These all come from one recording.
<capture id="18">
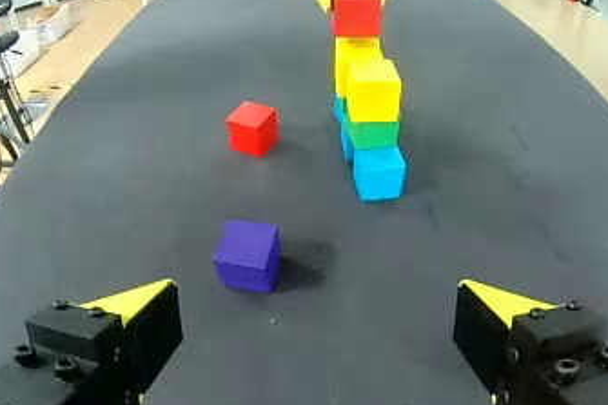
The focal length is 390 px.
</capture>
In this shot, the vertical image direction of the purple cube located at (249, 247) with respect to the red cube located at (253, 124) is down.
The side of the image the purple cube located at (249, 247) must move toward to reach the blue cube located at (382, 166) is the right.
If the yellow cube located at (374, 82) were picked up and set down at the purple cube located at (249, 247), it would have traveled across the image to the left.
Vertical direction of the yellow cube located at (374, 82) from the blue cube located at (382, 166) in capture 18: up
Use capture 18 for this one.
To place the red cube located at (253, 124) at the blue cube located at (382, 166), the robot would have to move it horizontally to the right in the image.
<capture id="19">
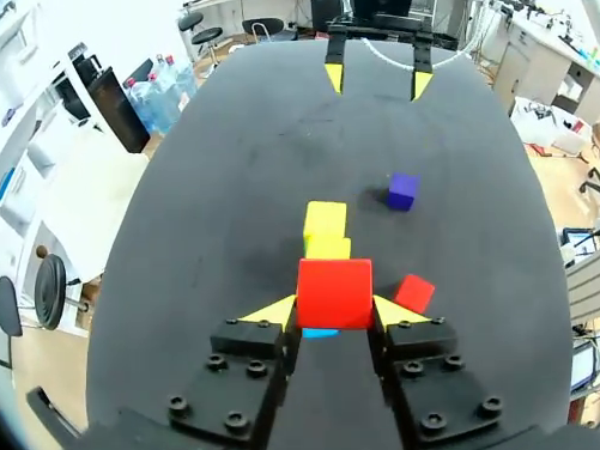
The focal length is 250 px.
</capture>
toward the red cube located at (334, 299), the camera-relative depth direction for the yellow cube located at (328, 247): closer
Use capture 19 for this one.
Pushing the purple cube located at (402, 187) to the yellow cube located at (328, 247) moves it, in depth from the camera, closer
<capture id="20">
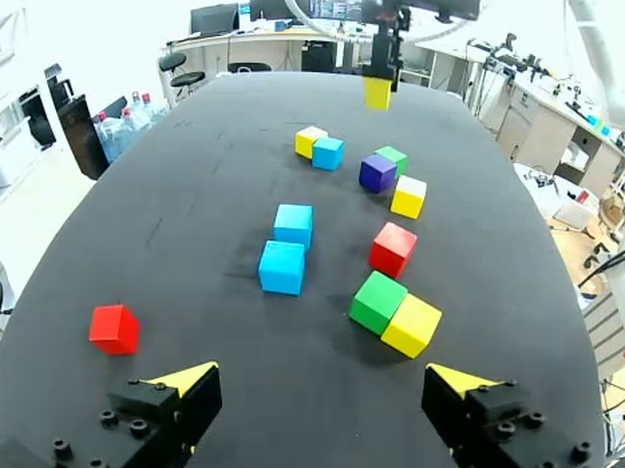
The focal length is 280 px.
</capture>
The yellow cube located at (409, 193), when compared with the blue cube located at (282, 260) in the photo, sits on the right.
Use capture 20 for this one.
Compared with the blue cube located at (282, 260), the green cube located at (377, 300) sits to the right in the photo.
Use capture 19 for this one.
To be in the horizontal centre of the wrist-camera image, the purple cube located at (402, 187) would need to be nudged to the left.
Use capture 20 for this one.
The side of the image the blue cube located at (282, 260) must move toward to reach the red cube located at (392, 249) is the right.
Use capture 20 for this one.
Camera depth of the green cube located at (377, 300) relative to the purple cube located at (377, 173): closer.
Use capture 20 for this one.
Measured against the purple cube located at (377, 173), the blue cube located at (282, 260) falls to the left in the image.
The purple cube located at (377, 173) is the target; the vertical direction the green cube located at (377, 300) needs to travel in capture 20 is up.
